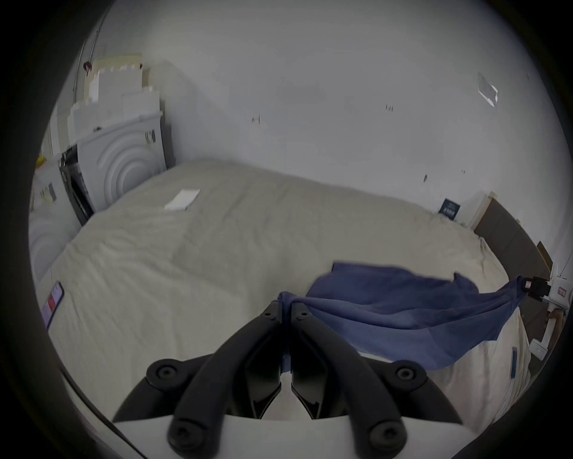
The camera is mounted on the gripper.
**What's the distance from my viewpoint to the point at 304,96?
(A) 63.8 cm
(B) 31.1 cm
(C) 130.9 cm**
A

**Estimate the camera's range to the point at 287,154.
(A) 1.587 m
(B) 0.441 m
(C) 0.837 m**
C

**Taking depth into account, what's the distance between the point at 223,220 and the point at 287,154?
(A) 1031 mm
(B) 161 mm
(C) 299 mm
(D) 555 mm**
D

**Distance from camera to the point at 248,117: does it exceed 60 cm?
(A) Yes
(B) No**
A

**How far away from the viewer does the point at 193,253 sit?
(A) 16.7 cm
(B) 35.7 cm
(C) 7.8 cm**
B

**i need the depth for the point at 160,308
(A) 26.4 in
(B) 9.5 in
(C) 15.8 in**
B

